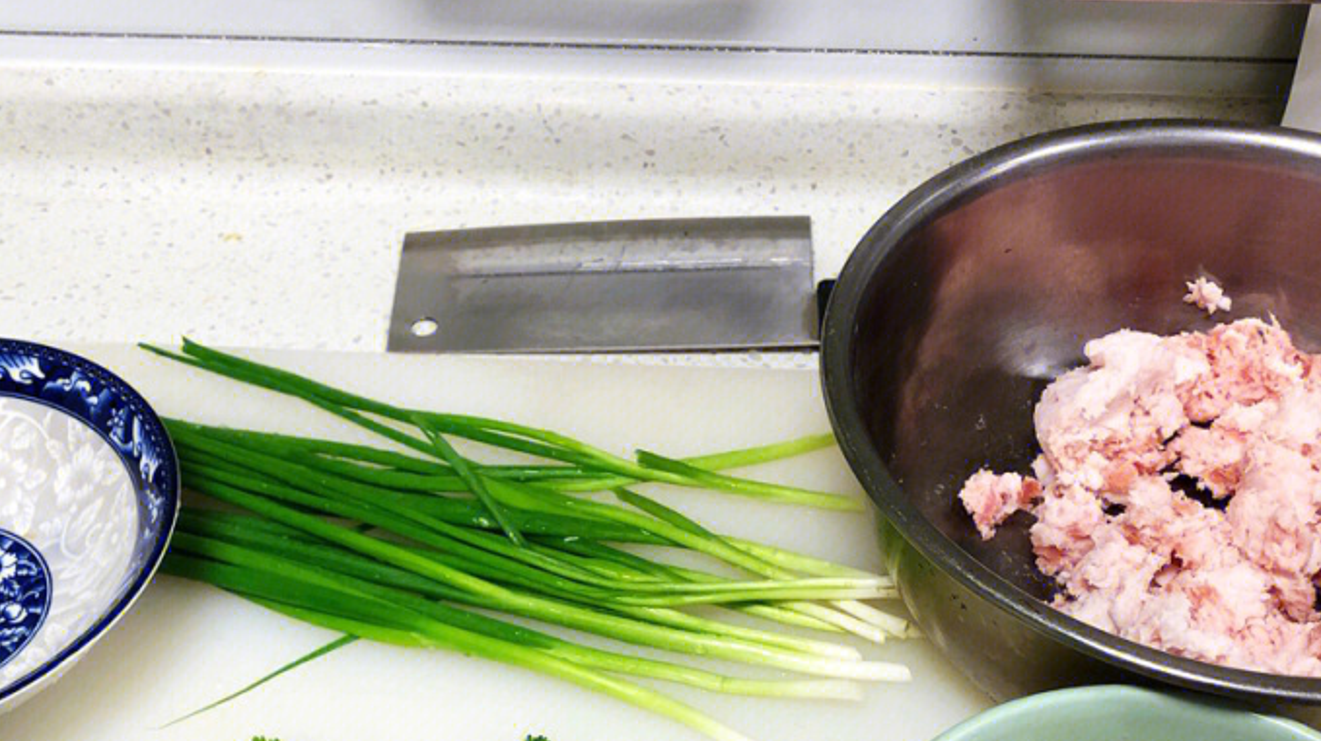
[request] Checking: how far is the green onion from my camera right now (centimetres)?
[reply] Approximately 64.1 centimetres.
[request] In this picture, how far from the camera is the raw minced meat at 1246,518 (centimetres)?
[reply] It's 62.2 centimetres away.
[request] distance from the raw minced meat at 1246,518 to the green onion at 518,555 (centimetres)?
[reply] roughly 20.5 centimetres
